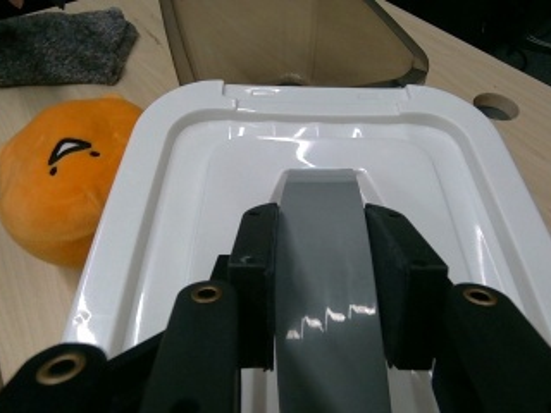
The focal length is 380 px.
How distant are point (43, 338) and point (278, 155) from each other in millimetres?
229

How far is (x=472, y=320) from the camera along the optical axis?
60 millimetres

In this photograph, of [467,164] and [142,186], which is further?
[467,164]

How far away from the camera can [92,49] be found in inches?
18.34

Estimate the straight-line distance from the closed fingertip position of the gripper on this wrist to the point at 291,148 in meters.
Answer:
0.066

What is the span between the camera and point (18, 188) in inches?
9.43

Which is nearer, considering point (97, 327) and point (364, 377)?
point (364, 377)

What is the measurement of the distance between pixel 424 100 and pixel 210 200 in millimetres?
114

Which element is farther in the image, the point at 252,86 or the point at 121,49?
the point at 121,49

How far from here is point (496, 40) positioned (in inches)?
67.55

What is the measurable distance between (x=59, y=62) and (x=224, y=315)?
0.496m

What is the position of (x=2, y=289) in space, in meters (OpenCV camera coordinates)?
(-0.213, 0.065, 0.295)

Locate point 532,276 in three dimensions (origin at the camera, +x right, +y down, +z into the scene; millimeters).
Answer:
(77, 21, 110)

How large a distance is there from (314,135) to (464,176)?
0.225 feet

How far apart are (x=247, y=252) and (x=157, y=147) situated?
10.4 cm

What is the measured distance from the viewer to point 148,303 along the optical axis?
11.4 centimetres

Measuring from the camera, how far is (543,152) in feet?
1.221

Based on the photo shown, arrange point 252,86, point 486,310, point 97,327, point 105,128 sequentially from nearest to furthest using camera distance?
point 486,310 → point 97,327 → point 252,86 → point 105,128

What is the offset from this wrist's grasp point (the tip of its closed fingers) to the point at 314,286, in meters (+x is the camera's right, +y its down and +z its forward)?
(-0.003, 0.011, -0.033)

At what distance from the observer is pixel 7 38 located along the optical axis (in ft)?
1.492

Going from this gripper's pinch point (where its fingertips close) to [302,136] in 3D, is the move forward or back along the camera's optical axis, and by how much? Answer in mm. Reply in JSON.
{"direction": "forward", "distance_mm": 62}

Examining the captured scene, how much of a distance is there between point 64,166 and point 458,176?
0.222 metres

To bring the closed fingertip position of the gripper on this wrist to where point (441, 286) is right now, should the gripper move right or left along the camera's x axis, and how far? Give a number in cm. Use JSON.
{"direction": "right", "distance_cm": 1.9}

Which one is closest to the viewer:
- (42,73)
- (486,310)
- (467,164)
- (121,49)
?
(486,310)

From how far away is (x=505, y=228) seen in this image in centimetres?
12.7

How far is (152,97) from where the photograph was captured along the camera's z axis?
0.442 metres

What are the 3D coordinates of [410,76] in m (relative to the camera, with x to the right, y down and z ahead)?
(0.087, -0.084, 0.239)
